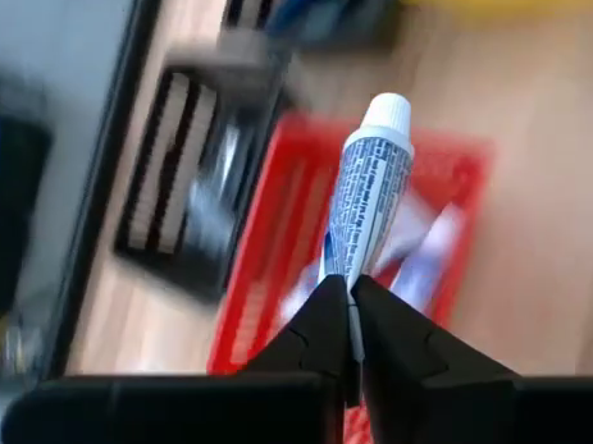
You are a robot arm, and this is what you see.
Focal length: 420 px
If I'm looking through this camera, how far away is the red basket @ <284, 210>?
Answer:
24.4 cm
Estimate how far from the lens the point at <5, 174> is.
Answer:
220.5 cm
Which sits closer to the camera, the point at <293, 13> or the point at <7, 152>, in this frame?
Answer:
The point at <293, 13>
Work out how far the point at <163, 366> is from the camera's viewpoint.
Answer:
33.2 cm
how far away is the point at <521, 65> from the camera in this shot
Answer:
22.0 cm
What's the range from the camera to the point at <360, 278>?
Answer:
10.1 cm
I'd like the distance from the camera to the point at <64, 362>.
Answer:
40.1 cm
